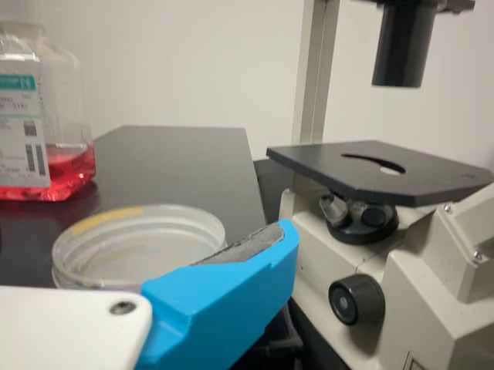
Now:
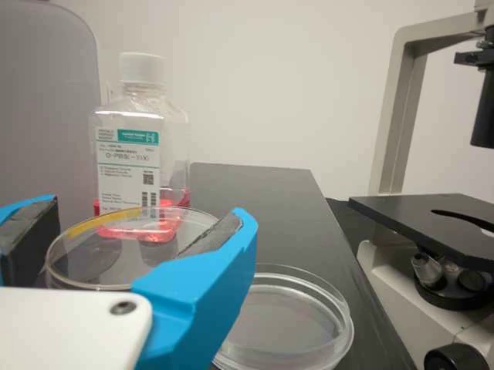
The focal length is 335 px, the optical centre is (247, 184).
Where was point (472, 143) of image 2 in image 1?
[373, 84]
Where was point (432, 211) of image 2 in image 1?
[342, 155]
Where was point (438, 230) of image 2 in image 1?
[340, 170]
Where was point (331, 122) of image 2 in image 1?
[271, 81]
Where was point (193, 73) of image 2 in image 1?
[122, 31]
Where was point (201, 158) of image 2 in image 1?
[140, 124]
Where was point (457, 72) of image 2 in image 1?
hidden
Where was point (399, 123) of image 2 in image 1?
[315, 72]
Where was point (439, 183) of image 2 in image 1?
[374, 138]
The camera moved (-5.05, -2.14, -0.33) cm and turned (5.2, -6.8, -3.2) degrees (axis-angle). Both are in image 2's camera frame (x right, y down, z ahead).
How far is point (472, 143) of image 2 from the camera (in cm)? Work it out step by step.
Match in image 1: (373, 84)
Lens distortion: small
Corrected for the turn = (373, 84) rotated by (-5.2, 6.8, 3.2) degrees = (422, 120)
Parallax in x = 422 - 472 = -50 px
Pixels from centre = 422 - 247 = 175 px
Depth = (focal length * move right - pixels from centre * move ahead) / parallax = (335 * (-5.05) - 175 * (-0.33)) / (-50) = (-1691.75 - (-57.75)) / (-50) = -1634 / (-50) = 32.7 cm
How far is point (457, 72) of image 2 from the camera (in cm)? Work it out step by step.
Match in image 1: hidden, so can't triangulate
Estimated depth: about 101.1 cm
